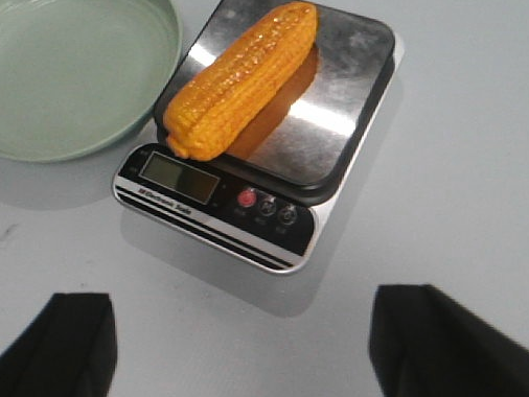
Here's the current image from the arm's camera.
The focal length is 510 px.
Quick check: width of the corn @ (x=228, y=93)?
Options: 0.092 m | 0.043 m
0.043 m
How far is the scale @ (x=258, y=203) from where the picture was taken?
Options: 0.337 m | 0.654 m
0.337 m
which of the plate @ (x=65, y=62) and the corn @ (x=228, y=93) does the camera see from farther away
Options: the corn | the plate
the plate
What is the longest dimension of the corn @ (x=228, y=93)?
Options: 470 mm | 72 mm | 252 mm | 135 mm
135 mm
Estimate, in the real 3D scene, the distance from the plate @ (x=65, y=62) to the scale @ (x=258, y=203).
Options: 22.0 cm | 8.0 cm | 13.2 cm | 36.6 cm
22.0 cm
